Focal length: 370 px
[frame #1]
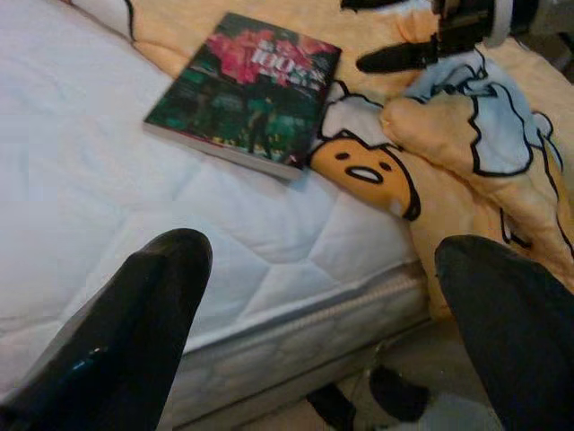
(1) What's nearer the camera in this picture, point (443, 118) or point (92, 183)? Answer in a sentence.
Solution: Point (92, 183) is closest.
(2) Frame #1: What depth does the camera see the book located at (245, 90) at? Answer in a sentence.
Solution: I'd say 33.3 cm.
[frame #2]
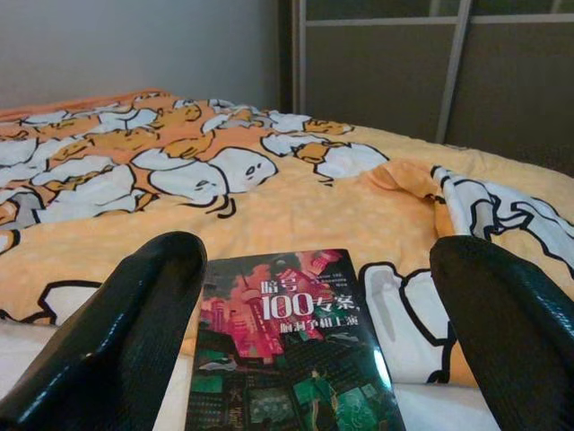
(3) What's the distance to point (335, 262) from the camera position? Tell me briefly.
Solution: Somewhere near 34.2 cm.
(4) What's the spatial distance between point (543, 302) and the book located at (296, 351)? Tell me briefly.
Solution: Somewhere around 22.6 cm.
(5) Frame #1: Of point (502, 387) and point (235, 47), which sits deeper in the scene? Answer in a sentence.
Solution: Point (235, 47) is the more distant one.
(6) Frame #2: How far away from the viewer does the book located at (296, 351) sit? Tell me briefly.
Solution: Around 26.9 cm.
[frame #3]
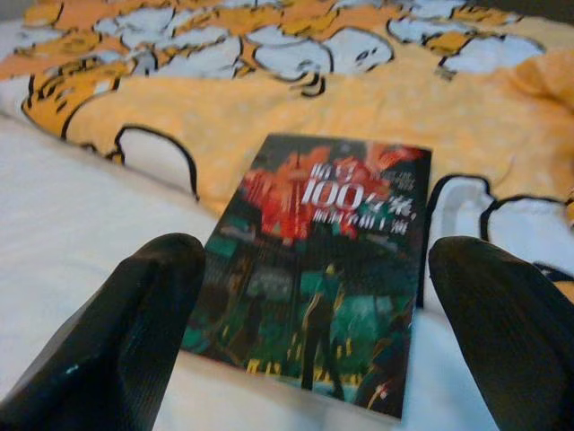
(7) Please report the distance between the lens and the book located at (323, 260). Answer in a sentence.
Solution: The book located at (323, 260) sits about 22.4 cm away.
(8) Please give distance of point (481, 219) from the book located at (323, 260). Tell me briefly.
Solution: About 11.2 cm apart.
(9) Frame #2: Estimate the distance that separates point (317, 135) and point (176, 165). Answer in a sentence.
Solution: I get 29.3 cm.
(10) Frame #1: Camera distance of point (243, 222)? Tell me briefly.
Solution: Close to 28.7 cm.
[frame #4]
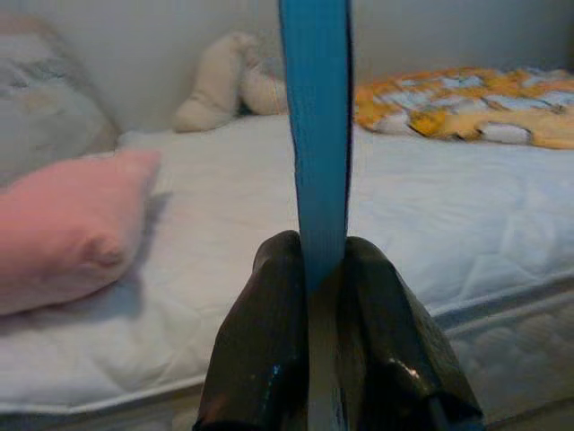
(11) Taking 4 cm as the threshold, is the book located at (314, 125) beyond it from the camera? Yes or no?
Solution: yes
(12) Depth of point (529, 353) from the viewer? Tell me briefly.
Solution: 51.1 cm.
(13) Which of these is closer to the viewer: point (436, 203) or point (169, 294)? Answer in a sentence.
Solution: Point (169, 294) is closest.
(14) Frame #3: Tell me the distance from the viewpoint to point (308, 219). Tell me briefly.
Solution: Maybe 24.9 cm.
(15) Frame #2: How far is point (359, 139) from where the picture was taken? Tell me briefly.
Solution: Maybe 71.9 cm.
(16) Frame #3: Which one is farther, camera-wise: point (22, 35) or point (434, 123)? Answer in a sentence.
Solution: It's point (22, 35).
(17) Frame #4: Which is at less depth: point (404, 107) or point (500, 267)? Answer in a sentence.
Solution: That's point (500, 267).
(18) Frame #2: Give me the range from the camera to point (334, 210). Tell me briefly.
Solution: 43.9 cm or so.
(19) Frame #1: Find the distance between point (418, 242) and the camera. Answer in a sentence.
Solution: Its depth is about 34.1 cm.
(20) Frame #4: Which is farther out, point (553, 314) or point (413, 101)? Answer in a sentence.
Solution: Point (413, 101) is the farther one.
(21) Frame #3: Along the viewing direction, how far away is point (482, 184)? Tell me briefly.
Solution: About 26.8 cm.
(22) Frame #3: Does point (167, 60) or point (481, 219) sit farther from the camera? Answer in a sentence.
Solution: I think point (167, 60).
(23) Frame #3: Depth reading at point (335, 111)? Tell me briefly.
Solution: Close to 35.2 cm.
